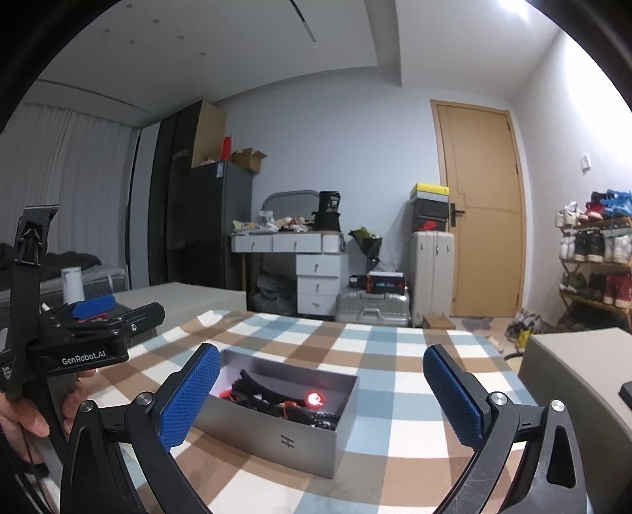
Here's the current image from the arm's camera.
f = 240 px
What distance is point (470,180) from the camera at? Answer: Approx. 183 cm
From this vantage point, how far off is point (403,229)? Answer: Approx. 206 cm
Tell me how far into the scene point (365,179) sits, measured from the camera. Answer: Approx. 209 cm
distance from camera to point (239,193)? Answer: Approx. 217 cm
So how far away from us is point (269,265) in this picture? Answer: Approx. 237 cm
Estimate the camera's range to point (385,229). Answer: Approx. 210 cm
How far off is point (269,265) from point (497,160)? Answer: Approx. 252 cm
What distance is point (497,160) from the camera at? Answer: Approx. 171 cm
